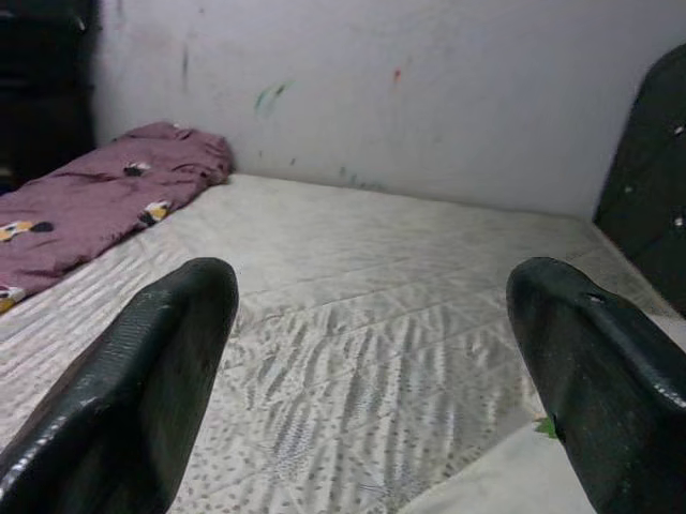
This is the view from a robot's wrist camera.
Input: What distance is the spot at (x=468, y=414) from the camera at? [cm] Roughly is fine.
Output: 63
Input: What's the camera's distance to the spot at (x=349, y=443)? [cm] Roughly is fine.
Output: 57
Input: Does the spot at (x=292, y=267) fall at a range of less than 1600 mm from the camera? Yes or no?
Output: Yes
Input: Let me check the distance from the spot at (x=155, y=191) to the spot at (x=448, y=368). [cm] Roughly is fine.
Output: 97
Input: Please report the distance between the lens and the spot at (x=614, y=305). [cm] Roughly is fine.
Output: 7
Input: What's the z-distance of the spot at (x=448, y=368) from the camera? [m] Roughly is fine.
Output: 0.72
